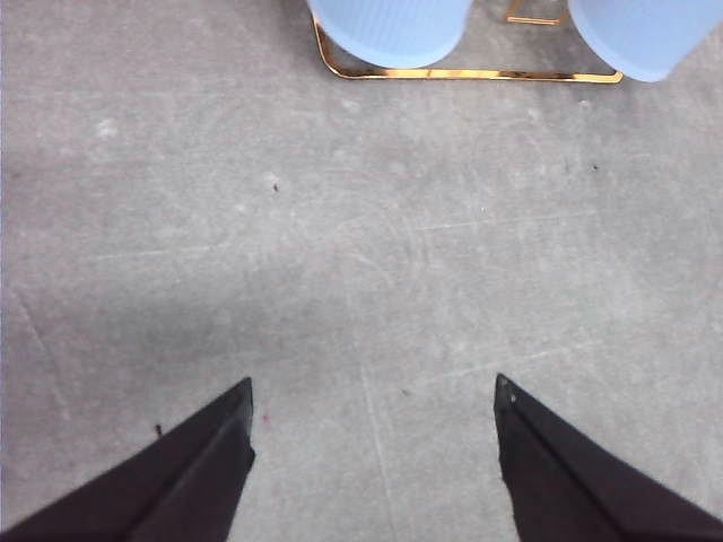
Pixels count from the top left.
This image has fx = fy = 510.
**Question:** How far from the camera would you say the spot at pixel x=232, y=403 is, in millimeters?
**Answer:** 111mm.

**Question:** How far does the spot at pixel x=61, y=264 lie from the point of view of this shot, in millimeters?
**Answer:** 220mm.

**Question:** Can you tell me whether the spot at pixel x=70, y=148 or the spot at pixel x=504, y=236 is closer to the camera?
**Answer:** The spot at pixel x=70, y=148.

